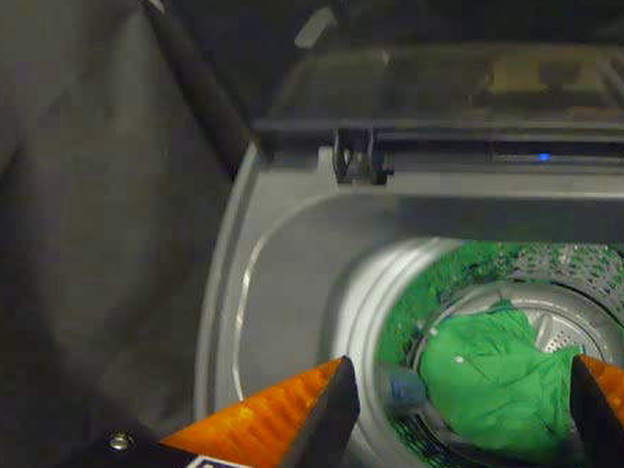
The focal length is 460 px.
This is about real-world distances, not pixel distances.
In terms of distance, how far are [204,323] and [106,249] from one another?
43.3cm

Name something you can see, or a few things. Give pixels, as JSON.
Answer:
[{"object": "green garment", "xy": [497, 387]}, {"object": "open washing machine", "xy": [531, 330]}]

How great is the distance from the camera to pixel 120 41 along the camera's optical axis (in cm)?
52.8

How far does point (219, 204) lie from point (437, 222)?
0.542 metres

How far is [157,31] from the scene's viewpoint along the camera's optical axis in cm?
55.8

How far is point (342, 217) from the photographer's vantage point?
29.6cm

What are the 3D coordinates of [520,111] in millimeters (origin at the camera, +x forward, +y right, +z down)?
(220, 110, -76)

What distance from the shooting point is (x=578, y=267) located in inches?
10.68

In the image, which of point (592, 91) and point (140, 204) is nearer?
point (592, 91)

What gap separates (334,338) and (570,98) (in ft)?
0.773

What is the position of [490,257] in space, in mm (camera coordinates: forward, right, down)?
(299, 122, 21)

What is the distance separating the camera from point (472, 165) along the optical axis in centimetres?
25.4

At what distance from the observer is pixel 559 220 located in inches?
9.71

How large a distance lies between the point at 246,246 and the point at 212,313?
5.2cm

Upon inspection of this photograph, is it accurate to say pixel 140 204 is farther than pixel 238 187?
Yes

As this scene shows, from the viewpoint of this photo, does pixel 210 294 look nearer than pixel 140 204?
Yes

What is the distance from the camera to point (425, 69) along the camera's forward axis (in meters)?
0.214

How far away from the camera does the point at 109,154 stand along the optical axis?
0.586m
